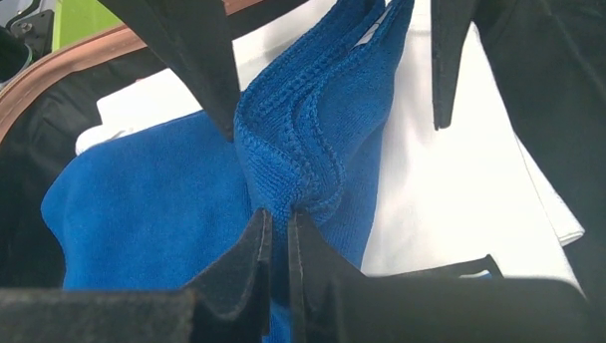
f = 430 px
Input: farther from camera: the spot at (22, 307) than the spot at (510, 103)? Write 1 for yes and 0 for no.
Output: 0
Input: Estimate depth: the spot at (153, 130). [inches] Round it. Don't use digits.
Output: Ten inches.
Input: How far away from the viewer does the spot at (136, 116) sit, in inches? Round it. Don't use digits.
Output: Eleven inches.
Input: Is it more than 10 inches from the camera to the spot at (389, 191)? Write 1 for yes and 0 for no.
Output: 0
